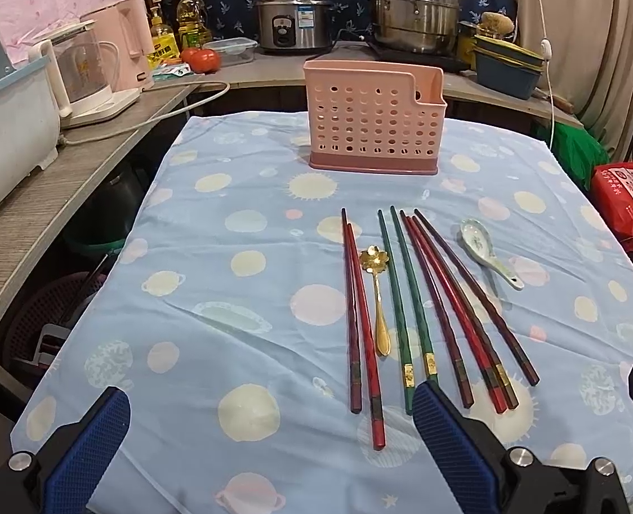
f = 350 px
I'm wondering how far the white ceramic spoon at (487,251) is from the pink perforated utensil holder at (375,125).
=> 211 mm
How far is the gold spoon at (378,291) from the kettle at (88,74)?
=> 663 mm
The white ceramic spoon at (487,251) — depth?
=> 348 mm
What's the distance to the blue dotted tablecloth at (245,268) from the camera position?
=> 334 mm
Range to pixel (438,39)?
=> 839 mm
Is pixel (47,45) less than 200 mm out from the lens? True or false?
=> false
